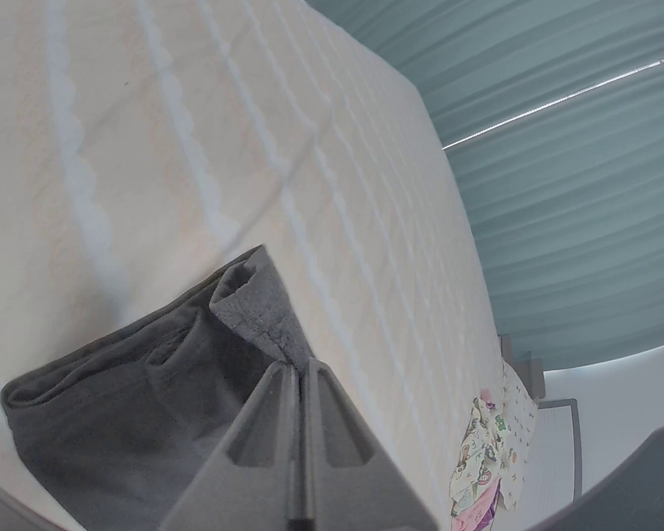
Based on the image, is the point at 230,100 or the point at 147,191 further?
the point at 230,100

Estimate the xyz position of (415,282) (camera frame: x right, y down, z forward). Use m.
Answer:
(0.136, 0.029, 0.428)

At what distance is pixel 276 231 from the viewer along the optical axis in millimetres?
206

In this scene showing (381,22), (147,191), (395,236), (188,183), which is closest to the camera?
(147,191)

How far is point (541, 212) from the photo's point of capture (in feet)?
4.203

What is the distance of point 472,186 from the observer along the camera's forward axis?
4.643 feet

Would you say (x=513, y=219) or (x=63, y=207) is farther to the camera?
(x=513, y=219)

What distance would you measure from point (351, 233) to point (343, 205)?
0.107 feet

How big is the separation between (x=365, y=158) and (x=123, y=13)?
341 mm

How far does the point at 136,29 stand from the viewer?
0.114 m

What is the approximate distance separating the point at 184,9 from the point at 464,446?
35.47 inches

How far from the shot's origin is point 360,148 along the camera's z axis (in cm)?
36.5

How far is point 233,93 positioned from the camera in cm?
18.7

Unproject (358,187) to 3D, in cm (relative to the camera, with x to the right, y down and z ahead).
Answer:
(3.5, -10.0, 33.1)

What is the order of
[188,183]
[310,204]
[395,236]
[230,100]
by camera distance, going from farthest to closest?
[395,236] → [310,204] → [230,100] → [188,183]

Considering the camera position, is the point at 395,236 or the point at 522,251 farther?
the point at 522,251

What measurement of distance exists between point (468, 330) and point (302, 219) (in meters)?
0.665

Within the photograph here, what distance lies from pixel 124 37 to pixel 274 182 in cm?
16.8

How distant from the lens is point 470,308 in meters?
0.780

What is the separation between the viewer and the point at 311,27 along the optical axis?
346 millimetres

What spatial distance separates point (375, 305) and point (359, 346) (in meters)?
0.058

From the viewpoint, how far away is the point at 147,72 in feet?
0.406

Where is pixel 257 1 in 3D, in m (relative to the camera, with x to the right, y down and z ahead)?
(-0.091, -0.352, 0.237)
